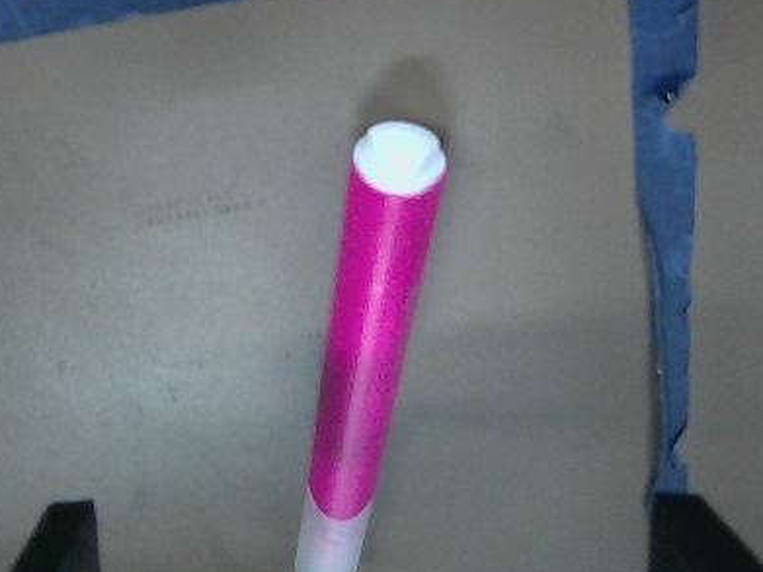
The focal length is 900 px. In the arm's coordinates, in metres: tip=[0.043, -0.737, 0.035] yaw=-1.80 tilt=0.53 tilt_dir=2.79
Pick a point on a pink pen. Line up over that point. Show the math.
Pink pen: at (397, 186)
Spot straight below the gripper: (371, 416)
Error right in the image ≈ 0.002 m
Error up in the image ≈ 0.059 m
Image right, in the arm's axes = (cos(yaw), sin(yaw)) = (cos(-1.80), sin(-1.80)) = (-0.227, -0.974)
Image up, in the arm's axes = (-sin(yaw), cos(yaw)) = (0.974, -0.227)
Move = error right × image right + error up × image up = 0.002 × (-0.227, -0.974) + 0.059 × (0.974, -0.227) = (0.057, -0.015) m
New position = tip + move = (0.043, -0.737) + (0.057, -0.015) = (0.100, -0.752) m
Distance to move = √(0.057² + (-0.015)²) = 0.059 m
Lined up before the move (within 0.02 m)? 0.059 ≥ 0.02, so no
